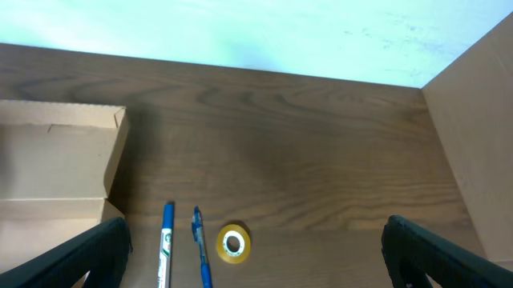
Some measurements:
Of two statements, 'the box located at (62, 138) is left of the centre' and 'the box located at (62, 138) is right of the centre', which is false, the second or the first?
the second
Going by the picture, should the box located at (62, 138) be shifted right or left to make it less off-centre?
right
